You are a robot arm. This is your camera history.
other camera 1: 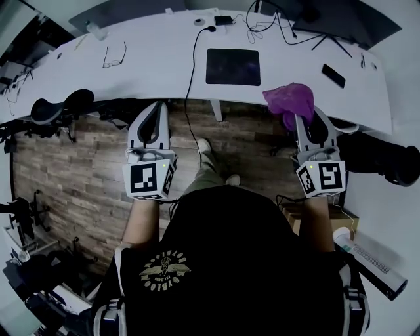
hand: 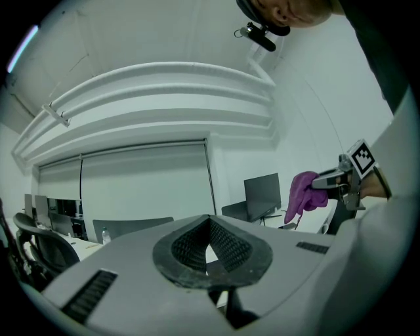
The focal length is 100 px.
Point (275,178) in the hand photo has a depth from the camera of 991mm.
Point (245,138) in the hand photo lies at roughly 1219mm from the camera.
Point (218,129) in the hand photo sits 1107mm from the camera.
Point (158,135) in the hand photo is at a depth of 946mm.
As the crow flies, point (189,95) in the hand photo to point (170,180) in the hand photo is 989mm.
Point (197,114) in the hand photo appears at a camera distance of 1043mm.
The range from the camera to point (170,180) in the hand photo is 1035mm.
